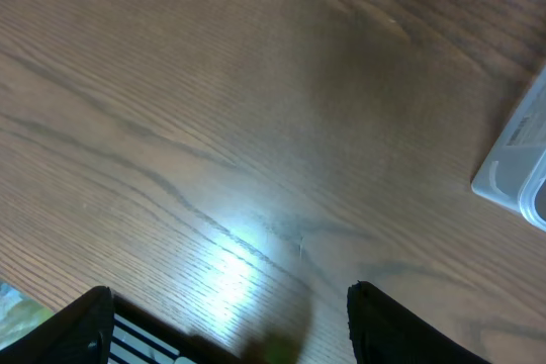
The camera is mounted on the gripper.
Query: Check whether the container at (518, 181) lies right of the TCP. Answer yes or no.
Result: Yes
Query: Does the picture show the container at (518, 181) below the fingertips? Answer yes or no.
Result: No
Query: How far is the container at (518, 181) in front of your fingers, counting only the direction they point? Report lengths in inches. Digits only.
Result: 5.4
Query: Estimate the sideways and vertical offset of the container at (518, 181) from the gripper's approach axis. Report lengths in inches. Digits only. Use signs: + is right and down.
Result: (7.7, 1.1)
